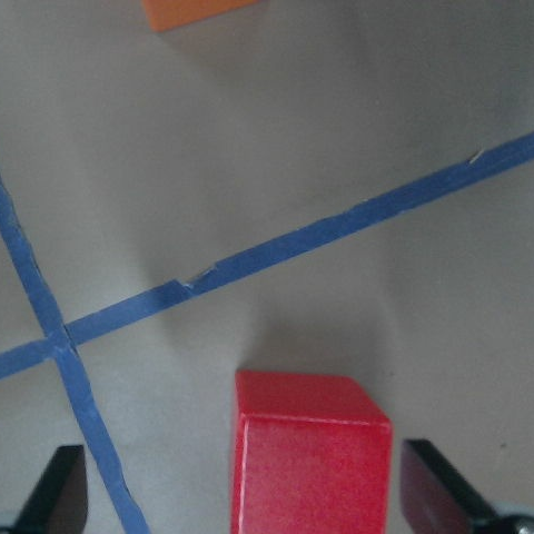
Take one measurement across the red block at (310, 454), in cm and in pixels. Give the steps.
Physical size ≈ 4.9 cm
Opposite edges: (235, 452), (389, 457)
Size in pixels = √((389 − 235)² + (457 − 452)²) = 154 px
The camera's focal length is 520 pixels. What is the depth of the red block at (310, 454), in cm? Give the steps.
Distance from the camera = focal length × physical size / size in pixels = 520 × 4.9 / 154 = 16.5 cm
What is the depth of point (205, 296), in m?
0.209
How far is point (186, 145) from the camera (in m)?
0.205
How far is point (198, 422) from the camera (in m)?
0.214
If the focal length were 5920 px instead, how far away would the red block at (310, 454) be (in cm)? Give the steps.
Distance from the camera = focal length × physical size / size in pixels = 5920 × 4.9 / 154 = 188.4 cm
